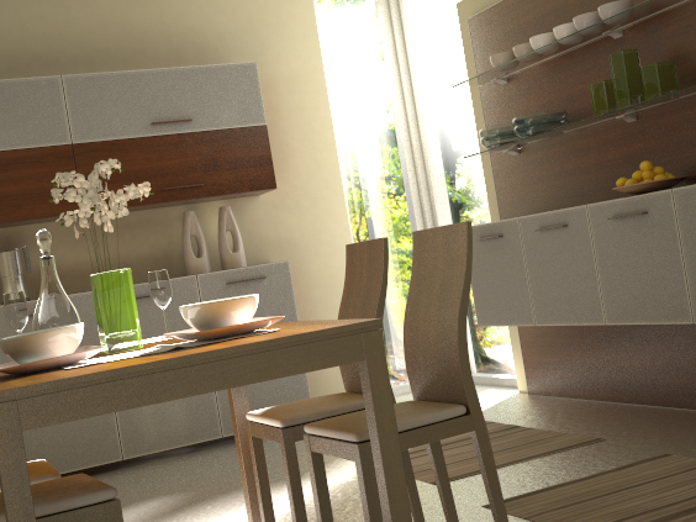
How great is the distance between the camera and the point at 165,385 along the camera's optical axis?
270 centimetres

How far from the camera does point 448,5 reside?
6934mm

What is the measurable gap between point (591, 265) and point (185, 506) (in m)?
2.14

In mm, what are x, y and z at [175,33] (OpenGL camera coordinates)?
(-1067, 1414, -6873)

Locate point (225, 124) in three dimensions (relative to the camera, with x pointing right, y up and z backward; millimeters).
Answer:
(-732, 821, -6600)

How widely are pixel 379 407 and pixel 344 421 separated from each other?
1.35ft

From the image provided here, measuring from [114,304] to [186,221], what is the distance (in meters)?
3.24

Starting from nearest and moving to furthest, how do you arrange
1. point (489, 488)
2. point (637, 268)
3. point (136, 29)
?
point (489, 488) → point (637, 268) → point (136, 29)

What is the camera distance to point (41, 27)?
21.5 ft

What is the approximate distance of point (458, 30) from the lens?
6863 millimetres

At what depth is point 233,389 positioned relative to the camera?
415cm

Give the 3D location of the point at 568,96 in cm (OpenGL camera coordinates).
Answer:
(114, 85, -561)

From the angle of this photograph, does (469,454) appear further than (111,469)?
No

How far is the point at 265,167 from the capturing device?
21.9ft

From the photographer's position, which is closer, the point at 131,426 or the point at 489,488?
the point at 489,488

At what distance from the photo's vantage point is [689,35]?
186 inches

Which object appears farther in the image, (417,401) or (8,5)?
(8,5)

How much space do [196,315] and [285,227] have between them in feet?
13.0

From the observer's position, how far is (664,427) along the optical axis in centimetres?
479

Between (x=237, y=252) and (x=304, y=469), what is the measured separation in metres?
1.81

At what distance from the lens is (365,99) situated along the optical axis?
7.46 m

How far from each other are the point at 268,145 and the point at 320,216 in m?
0.69

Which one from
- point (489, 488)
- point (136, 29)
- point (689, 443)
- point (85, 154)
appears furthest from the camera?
point (136, 29)
